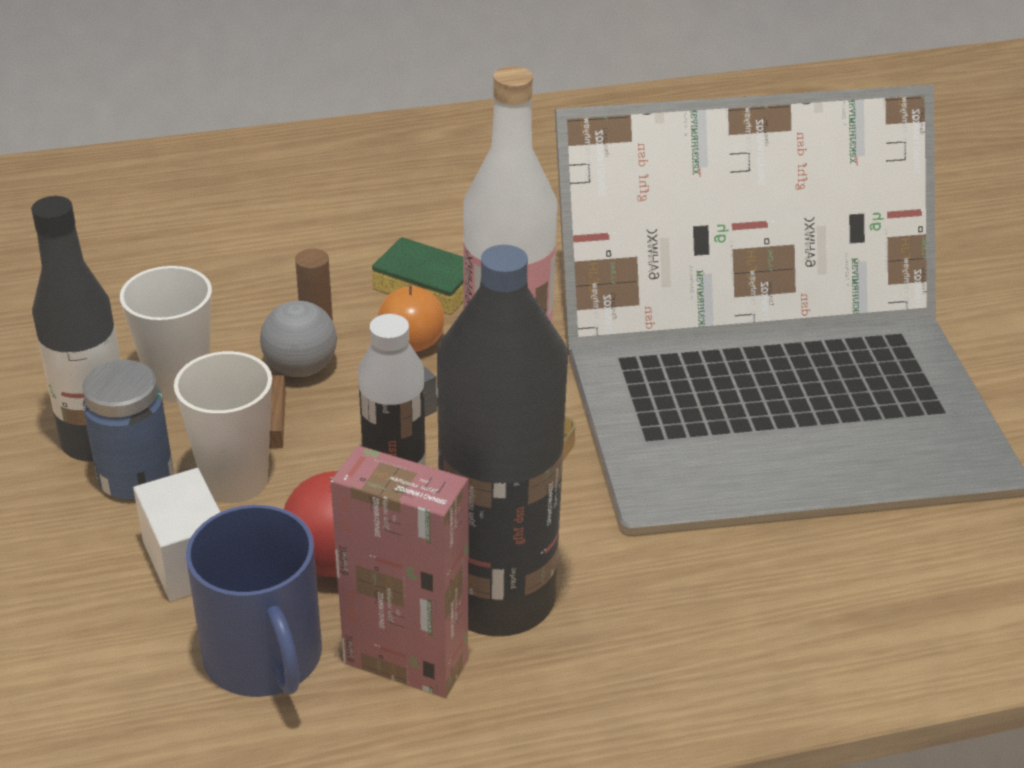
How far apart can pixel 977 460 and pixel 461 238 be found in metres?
0.55

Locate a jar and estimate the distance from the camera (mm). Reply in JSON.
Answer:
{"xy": [126, 427], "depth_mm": 1243}

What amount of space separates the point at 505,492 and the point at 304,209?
24.26 inches

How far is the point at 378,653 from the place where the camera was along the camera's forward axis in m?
1.15

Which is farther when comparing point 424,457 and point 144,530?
point 424,457

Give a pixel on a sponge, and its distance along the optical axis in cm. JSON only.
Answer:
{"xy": [421, 271], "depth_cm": 149.9}

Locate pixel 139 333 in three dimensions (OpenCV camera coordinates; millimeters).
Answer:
(-310, -42, 1340)

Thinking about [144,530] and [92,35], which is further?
[92,35]

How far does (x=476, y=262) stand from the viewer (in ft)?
4.30

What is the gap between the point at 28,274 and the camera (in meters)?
1.53

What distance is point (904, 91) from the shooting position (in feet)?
4.73

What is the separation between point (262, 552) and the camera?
1.17 metres

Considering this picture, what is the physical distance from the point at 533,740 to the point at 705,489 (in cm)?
28.2

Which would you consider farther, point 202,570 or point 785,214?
point 785,214

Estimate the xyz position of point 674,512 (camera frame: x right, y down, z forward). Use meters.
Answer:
(0.129, 0.102, 1.281)

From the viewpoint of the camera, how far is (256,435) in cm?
125.6

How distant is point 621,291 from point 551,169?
11.68 inches

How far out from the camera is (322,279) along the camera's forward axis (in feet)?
4.68

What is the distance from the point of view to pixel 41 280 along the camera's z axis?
1.24 metres
